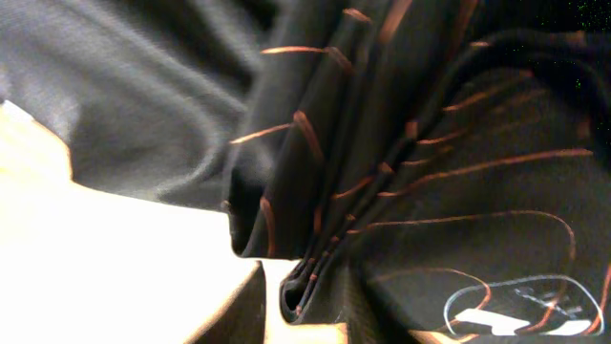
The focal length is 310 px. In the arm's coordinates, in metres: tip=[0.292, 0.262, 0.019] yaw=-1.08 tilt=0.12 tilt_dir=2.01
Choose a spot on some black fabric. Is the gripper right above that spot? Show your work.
Black fabric: at (348, 194)
Spot straight below the gripper: (302, 279)
Offset right in the image ≈ 0.013 m
Offset up in the image ≈ 0.031 m
Image right, in the arm's axes = (cos(yaw), sin(yaw)) = (cos(-1.08), sin(-1.08)) = (0.471, -0.882)
Image up, in the arm's axes = (-sin(yaw), cos(yaw)) = (0.882, 0.471)
Move = offset right * image right + offset up * image up = 0.013 * (0.471, -0.882) + 0.031 * (0.882, 0.471) = (0.033, 0.003) m
New position = tip + move = (0.292, 0.262) + (0.033, 0.003) = (0.325, 0.265) m
Distance to move = sqrt(0.033^2 + 0.003^2) = 0.033 m
Lined up (within 0.02 m)? 0.033 >= 0.02, so no
